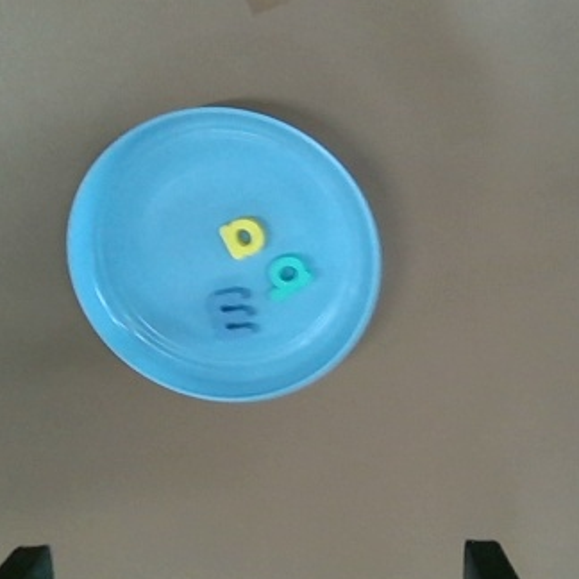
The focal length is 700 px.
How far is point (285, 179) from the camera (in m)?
0.434
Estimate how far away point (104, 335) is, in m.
0.461
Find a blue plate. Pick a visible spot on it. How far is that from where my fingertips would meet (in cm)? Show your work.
Where the fingertips would meet: at (262, 555), depth ≈ 16.4 cm
Blue plate: at (222, 242), depth ≈ 45.3 cm
Forward = object depth - fingertip depth = 45.3 - 16.4 = 28.9 cm
Right of the fingertips ≈ -4.4 cm
Down from the fingertips ≈ -9.6 cm
Distance = √(forward² + right² + down²) = √(28.9² + (-4.4)² + (-9.6)²) = 30.8 cm
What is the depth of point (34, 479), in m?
0.545
